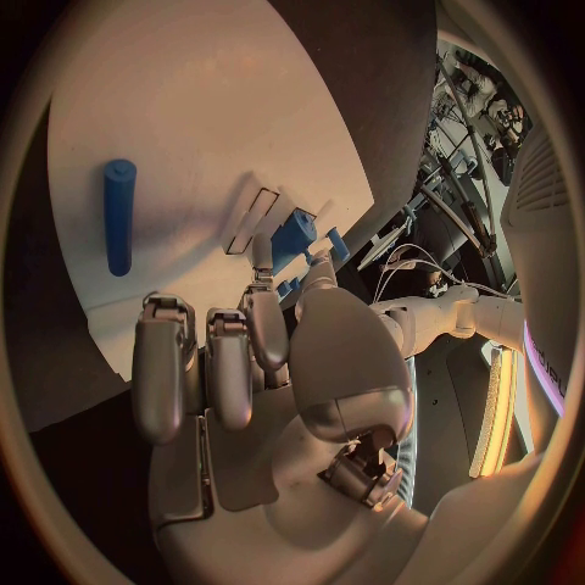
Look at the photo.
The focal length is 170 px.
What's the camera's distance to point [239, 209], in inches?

Approximately 4.3 in.

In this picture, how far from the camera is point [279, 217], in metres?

The camera is 0.126 m from point [279, 217].

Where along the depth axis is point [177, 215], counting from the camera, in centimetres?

Around 8.5 cm.

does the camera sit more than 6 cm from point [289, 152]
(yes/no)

Yes.

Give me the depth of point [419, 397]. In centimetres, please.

178.0 cm or so.

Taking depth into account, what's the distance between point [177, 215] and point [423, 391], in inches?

Straight line: 117.9 in.

